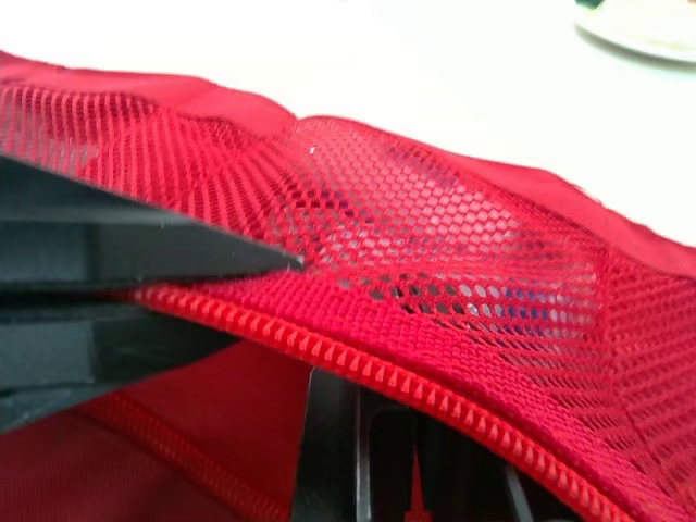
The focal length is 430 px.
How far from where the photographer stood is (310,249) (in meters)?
0.088

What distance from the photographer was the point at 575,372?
91 mm

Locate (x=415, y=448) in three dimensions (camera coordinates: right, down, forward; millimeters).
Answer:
(11, 30, 68)

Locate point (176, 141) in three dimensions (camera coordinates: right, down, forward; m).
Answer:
(-0.053, -0.037, 0.129)

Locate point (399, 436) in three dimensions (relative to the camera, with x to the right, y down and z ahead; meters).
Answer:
(0.008, 0.027, 0.066)

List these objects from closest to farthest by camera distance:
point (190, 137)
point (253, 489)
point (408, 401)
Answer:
1. point (408, 401)
2. point (253, 489)
3. point (190, 137)

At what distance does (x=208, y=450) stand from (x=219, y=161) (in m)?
0.077

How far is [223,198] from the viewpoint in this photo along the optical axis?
10.3cm

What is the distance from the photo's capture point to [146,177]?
4.33 inches

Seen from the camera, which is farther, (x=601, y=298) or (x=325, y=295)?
(x=601, y=298)

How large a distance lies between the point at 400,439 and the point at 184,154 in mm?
98

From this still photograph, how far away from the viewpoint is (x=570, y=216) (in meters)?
0.138

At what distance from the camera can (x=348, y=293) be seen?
0.076m

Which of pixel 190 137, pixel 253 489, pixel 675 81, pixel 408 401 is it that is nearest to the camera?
pixel 408 401

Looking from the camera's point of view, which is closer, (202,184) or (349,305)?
(349,305)

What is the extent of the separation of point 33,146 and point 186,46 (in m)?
0.146

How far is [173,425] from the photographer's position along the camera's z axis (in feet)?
0.347

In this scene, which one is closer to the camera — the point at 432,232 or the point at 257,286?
the point at 257,286

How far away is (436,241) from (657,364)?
65mm

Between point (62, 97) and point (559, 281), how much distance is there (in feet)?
0.554

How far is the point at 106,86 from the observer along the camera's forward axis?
0.553 feet

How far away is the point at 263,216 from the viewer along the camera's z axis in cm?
9.7

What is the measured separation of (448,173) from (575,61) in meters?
0.203
